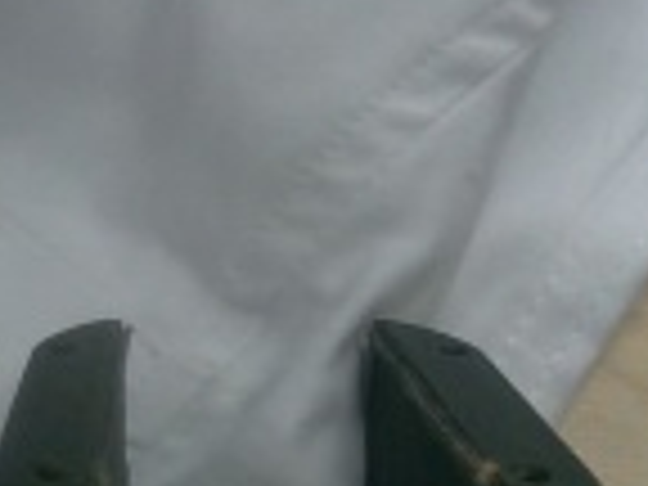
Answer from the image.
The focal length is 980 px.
How far back from the lens is the surface at column 389, row 182? Reply in plain English. It's 10.7 cm away.
How far from the camera would you say the surface at column 254, row 258 is? Reply in plain English. It's about 10.3 cm away.
Between the surface at column 515, row 456 and the surface at column 159, row 204, which is further from where the shot was taken? Reply in plain English. The surface at column 159, row 204, by depth.
